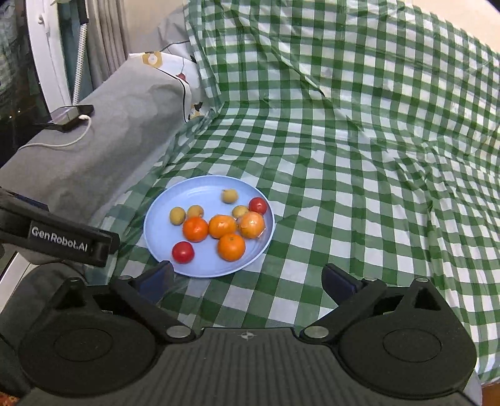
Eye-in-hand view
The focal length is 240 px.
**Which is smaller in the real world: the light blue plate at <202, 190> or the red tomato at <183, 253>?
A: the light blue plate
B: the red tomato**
B

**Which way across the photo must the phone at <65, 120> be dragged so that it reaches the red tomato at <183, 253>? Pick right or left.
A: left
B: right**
B

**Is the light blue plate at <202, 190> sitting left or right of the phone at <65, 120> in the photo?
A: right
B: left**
A

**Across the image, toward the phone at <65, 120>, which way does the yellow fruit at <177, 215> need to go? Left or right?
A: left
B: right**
A

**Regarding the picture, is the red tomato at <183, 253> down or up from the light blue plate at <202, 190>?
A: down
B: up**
A

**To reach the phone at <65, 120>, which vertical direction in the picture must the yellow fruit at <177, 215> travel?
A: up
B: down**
A

